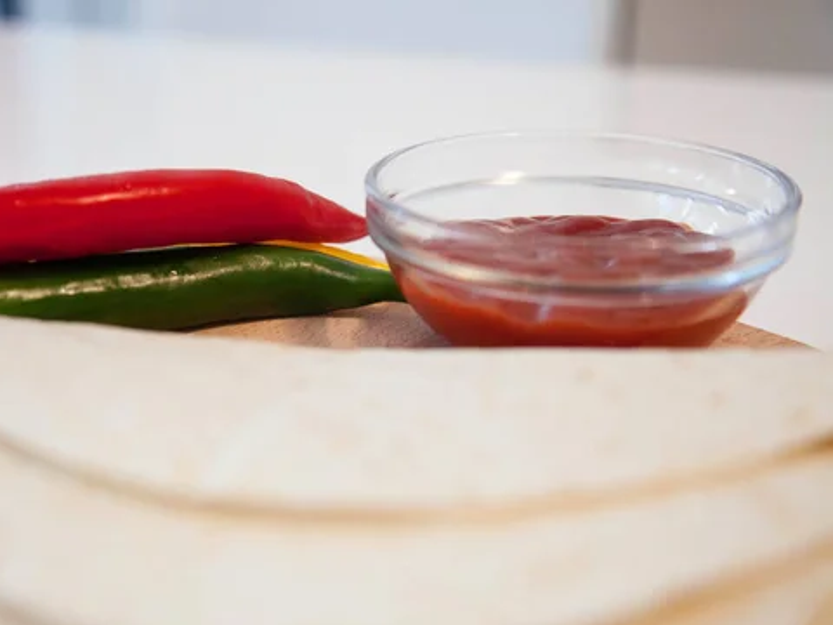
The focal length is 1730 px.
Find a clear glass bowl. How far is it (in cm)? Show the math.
Location: (578, 264)
Endpoints: (370, 233), (790, 243)
Size in the image = sqrt((790 - 370)^2 + (243 - 233)^2) = 420 px
Actual size ≈ 9.6 cm
Distance from the camera = focal length * actual size / size in the image = 1730 * 9.6 / 420 = 39.5 cm
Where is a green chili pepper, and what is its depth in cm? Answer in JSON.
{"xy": [179, 285], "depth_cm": 41.2}
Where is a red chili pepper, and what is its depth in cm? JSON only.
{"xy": [98, 219], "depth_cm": 40.2}
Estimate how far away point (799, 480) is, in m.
0.307
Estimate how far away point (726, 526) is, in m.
0.297
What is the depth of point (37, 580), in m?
0.289
